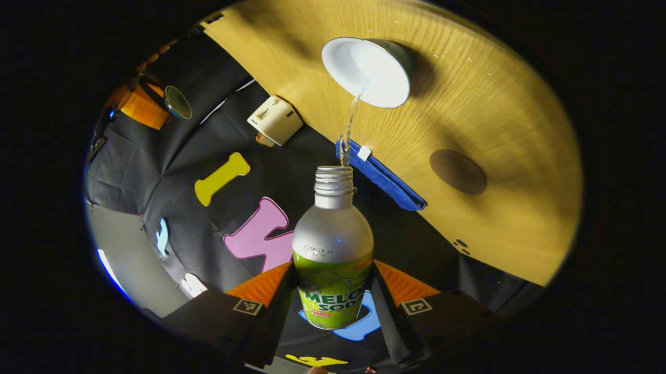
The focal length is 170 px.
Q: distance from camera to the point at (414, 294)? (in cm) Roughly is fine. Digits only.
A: 8
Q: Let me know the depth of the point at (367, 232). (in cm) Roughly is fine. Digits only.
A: 12
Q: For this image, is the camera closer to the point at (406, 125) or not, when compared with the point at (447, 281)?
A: yep
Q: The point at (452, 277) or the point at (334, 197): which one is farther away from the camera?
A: point at (452, 277)
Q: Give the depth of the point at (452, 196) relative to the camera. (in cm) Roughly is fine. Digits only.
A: 27
